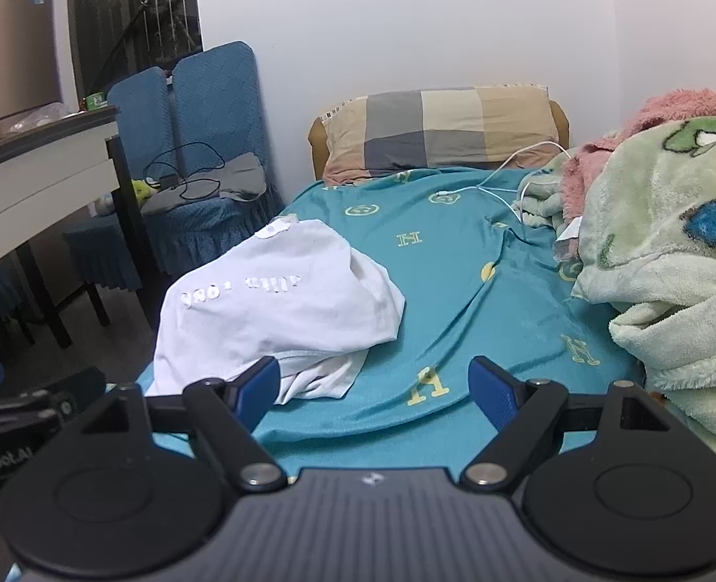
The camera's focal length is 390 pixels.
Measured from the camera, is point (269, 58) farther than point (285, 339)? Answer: Yes
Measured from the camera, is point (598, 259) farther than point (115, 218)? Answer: No
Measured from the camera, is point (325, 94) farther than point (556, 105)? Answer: Yes
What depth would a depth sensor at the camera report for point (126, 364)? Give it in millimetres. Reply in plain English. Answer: About 1149 millimetres from the camera.
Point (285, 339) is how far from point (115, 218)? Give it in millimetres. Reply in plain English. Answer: The distance is about 1135 millimetres.
